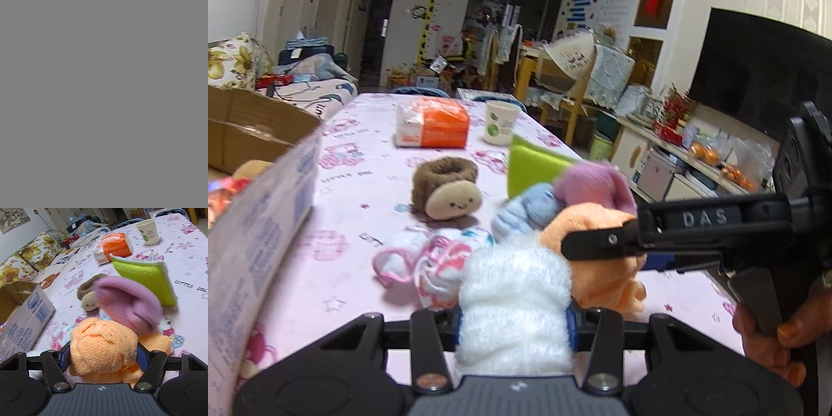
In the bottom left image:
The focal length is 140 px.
front-most of the paper cup at <148, 232>, the bunched orange waffle-weave cloth at <102, 342>	the bunched orange waffle-weave cloth
front-most of the orange-and-white wrapped pack at <115, 246>, point <205, 213>	the orange-and-white wrapped pack at <115, 246>
farther one between point <56, 323> and point <41, 269>	point <41, 269>
